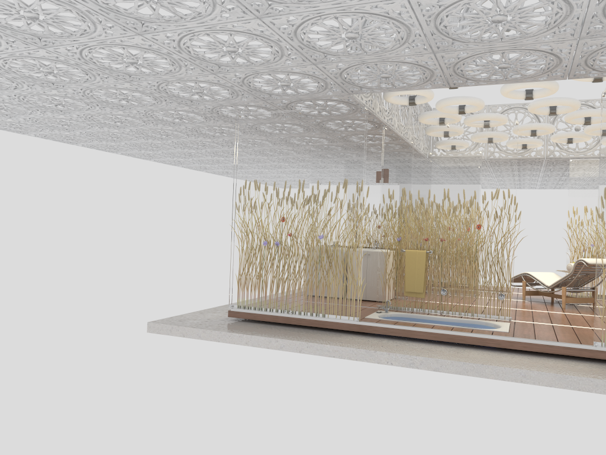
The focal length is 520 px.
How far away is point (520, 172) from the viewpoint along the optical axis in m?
13.7

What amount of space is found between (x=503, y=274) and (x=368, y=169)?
299cm

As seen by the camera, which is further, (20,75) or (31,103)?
(31,103)

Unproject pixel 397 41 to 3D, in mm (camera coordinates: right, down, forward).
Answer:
(846, -1667, 4701)

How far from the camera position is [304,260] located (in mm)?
6612

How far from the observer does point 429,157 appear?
7.27m

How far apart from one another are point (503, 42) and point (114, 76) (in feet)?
13.9

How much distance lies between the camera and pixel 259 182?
688 cm

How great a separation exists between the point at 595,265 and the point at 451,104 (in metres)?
3.42

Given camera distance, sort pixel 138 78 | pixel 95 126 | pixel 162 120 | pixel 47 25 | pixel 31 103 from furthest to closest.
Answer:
1. pixel 95 126
2. pixel 162 120
3. pixel 31 103
4. pixel 138 78
5. pixel 47 25

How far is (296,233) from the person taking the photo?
262 inches

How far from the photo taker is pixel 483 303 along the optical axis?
22.8 feet

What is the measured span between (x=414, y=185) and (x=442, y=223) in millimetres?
647

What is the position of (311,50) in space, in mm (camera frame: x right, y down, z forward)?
(82, -1685, 5004)

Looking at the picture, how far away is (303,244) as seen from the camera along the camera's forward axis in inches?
261

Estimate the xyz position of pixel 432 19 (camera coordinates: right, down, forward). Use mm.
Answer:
(1036, -1654, 4184)

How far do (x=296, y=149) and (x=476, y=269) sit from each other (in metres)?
2.88

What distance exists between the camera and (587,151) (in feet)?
36.1

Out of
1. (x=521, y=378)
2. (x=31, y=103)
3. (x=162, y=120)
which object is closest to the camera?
(x=521, y=378)

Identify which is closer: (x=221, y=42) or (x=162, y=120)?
(x=221, y=42)

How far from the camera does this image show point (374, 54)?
506 centimetres

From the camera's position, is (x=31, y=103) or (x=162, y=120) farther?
(x=162, y=120)

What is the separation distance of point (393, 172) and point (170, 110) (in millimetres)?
3443
